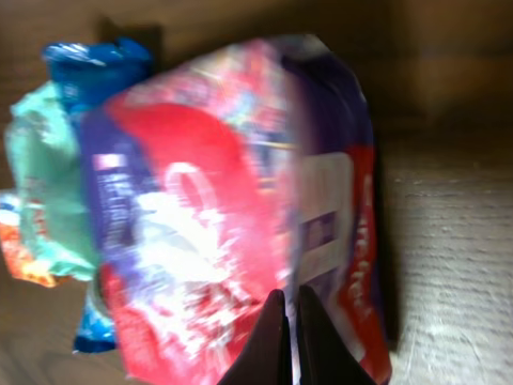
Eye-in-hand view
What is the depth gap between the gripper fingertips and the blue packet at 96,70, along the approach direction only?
11.0 centimeters
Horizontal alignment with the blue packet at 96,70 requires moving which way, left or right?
Left
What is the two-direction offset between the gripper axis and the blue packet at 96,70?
Left 9.4 centimeters, up 5.5 centimeters
